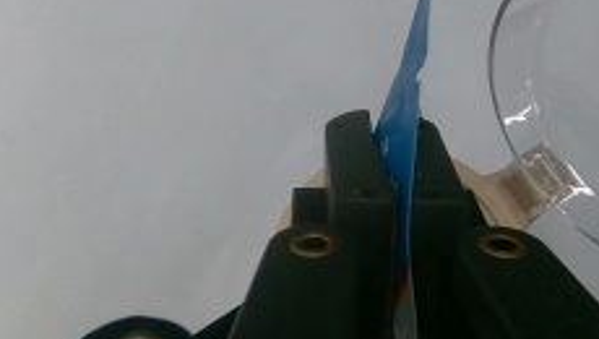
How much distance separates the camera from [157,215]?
27.8cm

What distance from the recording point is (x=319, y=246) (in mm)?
81

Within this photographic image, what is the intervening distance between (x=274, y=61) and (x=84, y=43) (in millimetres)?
102

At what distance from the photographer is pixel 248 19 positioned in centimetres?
30.4

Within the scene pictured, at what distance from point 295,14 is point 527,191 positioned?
0.18m

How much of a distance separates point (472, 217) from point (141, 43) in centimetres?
25.1

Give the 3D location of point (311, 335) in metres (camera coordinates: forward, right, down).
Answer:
(0.062, 0.001, 0.018)

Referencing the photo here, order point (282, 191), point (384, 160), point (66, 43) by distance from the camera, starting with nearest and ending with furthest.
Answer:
point (384, 160) < point (282, 191) < point (66, 43)

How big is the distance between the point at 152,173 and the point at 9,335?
9.8 centimetres

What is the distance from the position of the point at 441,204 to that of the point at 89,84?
255 mm

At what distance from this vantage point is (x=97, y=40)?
0.31m

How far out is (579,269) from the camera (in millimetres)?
255

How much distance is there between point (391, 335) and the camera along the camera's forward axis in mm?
89

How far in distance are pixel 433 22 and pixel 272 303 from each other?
259 millimetres

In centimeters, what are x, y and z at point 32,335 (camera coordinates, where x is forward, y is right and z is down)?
(26.7, -12.2, 7.6)

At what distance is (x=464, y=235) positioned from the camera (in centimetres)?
7.9

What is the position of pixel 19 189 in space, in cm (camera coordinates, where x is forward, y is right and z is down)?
(28.7, -13.7, 1.0)

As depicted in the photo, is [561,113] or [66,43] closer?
[561,113]

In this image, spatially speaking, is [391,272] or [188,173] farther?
[188,173]

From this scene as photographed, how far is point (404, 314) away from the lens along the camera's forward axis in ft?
0.29

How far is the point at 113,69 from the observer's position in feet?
0.99

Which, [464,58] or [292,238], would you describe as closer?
[292,238]

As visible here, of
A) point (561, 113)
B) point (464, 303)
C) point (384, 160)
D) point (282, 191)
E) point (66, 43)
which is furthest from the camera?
point (66, 43)
